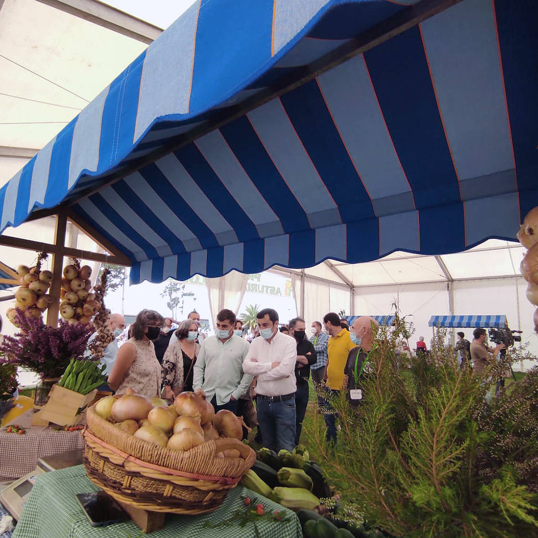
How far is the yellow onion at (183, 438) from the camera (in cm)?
103.0
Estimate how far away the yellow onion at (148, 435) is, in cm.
105.3
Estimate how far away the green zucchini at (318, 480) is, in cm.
143.7
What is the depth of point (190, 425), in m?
1.104
